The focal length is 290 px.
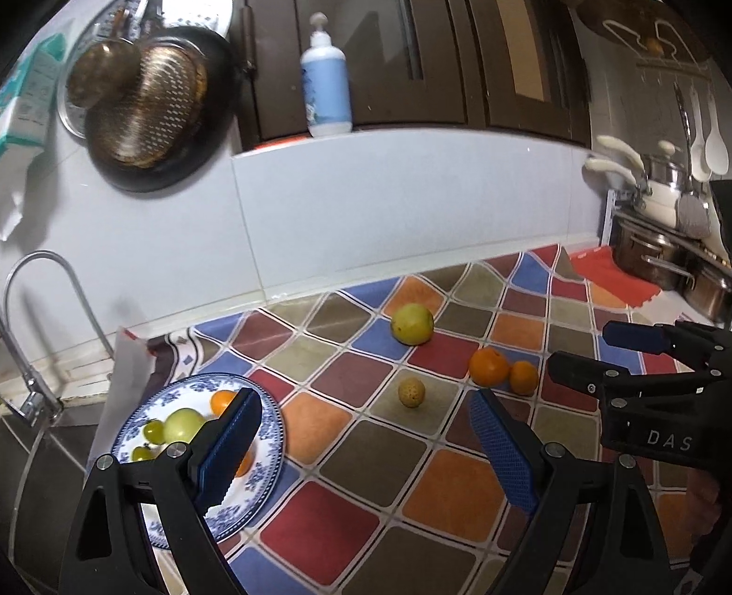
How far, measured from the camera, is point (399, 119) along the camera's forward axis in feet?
1.249

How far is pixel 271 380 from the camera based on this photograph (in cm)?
30.1

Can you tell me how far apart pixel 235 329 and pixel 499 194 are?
443 millimetres

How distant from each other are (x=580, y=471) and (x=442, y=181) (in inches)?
15.32

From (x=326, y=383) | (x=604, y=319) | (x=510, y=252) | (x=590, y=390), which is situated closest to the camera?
(x=590, y=390)

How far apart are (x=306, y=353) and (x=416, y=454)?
0.609 feet

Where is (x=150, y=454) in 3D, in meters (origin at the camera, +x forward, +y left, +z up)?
(0.188, 0.210, -0.147)

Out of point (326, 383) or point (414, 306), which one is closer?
point (326, 383)

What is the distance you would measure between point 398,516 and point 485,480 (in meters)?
0.072

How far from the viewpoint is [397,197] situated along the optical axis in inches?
14.59

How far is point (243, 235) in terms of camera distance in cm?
34.0

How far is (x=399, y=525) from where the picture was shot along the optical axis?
0.503ft

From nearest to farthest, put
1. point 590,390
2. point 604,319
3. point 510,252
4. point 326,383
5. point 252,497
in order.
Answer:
point 590,390, point 252,497, point 326,383, point 604,319, point 510,252

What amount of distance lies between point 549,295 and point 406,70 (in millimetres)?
424

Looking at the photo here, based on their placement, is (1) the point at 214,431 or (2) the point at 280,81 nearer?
(1) the point at 214,431

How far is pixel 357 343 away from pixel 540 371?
0.218 m

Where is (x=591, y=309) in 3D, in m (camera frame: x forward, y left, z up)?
(0.342, -0.345, -0.012)

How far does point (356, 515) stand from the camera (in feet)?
0.537

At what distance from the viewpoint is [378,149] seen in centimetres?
33.4

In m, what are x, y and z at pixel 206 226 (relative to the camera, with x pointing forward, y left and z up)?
(0.320, 0.203, 0.092)

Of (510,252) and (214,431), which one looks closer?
(214,431)

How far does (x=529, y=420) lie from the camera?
0.213 meters

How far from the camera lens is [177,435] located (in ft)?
0.617
